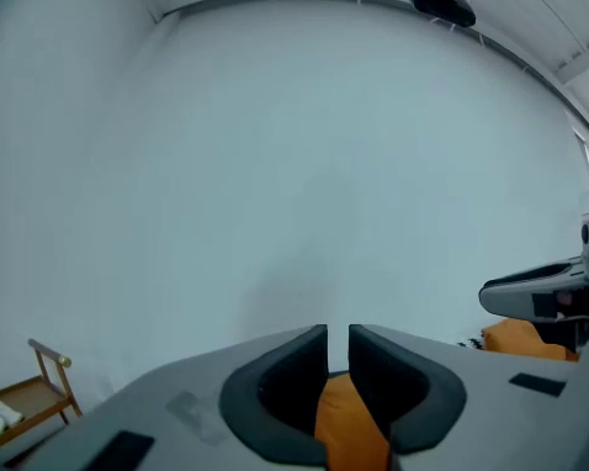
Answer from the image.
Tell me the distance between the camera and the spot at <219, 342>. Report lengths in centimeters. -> about 54.5 cm
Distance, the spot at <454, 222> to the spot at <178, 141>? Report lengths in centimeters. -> about 106.2 cm
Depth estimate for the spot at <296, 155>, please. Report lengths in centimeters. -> about 58.0 cm
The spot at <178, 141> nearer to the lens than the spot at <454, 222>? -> no
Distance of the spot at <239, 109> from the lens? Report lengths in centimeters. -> about 61.3 cm
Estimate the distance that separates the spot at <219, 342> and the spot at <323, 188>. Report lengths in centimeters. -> about 58.7 cm
